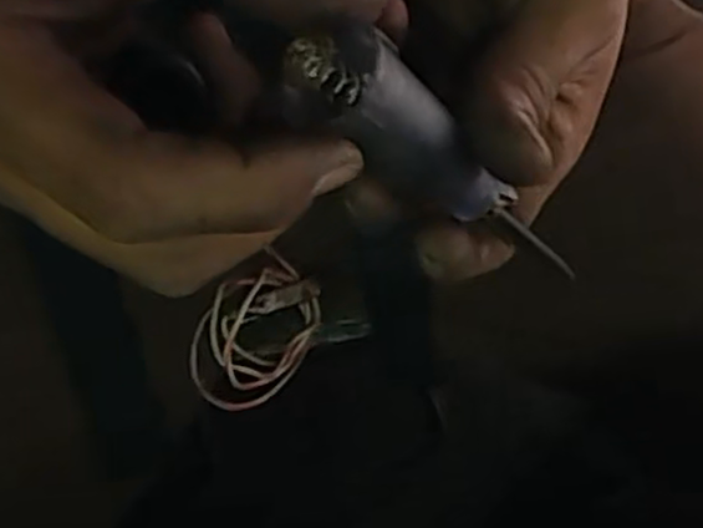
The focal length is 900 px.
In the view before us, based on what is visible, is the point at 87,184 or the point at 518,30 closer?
the point at 87,184

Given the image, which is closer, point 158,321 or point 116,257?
point 116,257

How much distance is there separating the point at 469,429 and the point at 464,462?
0.035 meters

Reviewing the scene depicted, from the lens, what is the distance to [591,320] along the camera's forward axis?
0.478m

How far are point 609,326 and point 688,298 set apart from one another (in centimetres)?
4.4

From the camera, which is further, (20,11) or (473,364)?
(473,364)

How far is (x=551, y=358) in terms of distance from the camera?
0.491 m

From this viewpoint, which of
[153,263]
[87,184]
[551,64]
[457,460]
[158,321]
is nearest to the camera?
[87,184]

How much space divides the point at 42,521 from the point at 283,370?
6.28 inches

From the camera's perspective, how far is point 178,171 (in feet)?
0.552

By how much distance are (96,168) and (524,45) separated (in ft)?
0.378

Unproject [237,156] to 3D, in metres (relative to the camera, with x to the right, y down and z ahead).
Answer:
(-0.022, -0.021, 0.171)

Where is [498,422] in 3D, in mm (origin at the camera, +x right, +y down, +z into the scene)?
(149, 161, 913)

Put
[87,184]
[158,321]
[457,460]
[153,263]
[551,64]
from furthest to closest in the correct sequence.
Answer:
[457,460]
[158,321]
[551,64]
[153,263]
[87,184]

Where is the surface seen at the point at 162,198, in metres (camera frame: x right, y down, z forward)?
(-0.035, -0.012, 0.167)

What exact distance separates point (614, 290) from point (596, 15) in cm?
25.7

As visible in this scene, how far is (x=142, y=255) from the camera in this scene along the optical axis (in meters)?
0.187

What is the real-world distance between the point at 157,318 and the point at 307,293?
0.077m

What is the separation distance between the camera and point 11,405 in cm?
41.5

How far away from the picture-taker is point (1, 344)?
41.0cm

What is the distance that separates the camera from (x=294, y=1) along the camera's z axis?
18.3cm

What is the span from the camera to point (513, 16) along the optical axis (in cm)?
23.5

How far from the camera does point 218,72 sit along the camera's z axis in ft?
0.717
